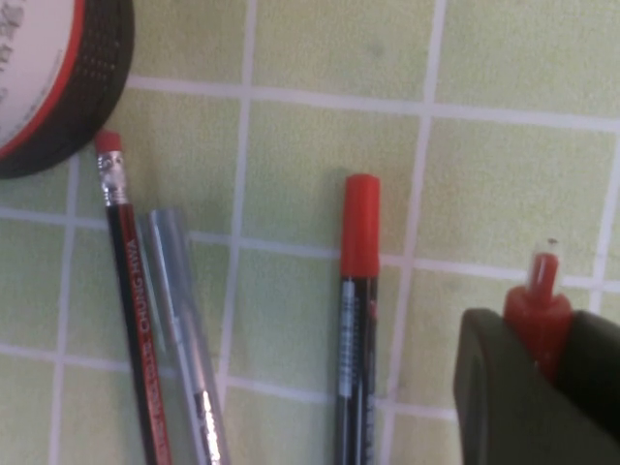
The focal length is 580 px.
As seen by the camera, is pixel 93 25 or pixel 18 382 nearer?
pixel 93 25

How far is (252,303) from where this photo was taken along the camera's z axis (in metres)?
0.167

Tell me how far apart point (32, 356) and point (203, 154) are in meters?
0.080

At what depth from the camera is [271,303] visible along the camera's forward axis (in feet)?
0.546

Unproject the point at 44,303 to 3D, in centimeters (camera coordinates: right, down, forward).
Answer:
(-7.6, 1.9, 17.4)

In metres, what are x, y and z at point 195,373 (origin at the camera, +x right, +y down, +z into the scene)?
(-0.030, 0.038, 0.165)

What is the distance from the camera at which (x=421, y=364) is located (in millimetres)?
163

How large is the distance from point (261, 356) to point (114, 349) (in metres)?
0.044

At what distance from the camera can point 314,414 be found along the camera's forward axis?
0.168m

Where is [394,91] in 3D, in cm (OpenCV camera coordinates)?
(2.5, -3.9, 15.7)

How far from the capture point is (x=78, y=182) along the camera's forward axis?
17.1cm

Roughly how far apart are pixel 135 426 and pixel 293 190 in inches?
3.33

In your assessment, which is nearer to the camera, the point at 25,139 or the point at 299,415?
the point at 25,139

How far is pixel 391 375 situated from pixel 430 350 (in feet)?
0.042

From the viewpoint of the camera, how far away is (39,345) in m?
0.176

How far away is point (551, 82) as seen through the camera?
15.2cm

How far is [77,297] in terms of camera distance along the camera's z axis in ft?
0.568

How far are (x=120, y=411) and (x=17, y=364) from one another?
34 mm

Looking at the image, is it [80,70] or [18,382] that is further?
[18,382]

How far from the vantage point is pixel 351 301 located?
0.157 m
